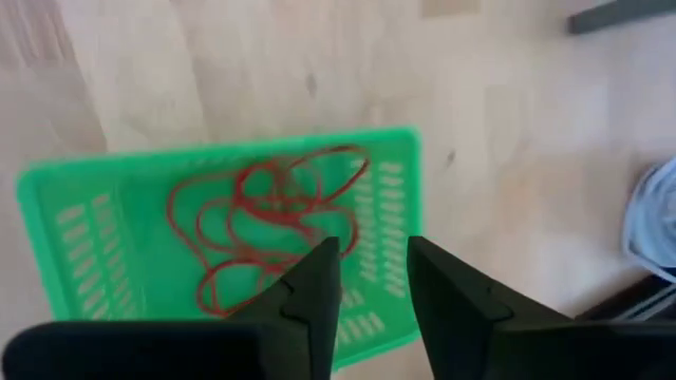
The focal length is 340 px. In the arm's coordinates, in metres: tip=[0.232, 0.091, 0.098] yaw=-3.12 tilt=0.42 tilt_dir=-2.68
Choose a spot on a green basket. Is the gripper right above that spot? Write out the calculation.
Green basket: at (211, 243)
Spot straight below the gripper: (292, 192)
Gap right in the picture ≈ -0.047 m
Gap up in the picture ≈ -0.025 m
Picture right, in the arm's axes = (cos(yaw), sin(yaw)) = (cos(-3.12), sin(-3.12)) = (-1.000, -0.022)
Picture up, in the arm's axes = (-sin(yaw), cos(yaw)) = (0.022, -1.000)
Move = gap right · picture right + gap up · picture up = -0.047 · (-1.000, -0.022) + (-0.025) · (0.022, -1.000) = (0.046, 0.026) m
New position = tip + move = (0.232, 0.091) + (0.046, 0.026) = (0.278, 0.117) m
Distance to move = √(0.046² + 0.026²) = 0.053 m
Lined up (within 0.02 m)? 0.053 ≥ 0.02, so no
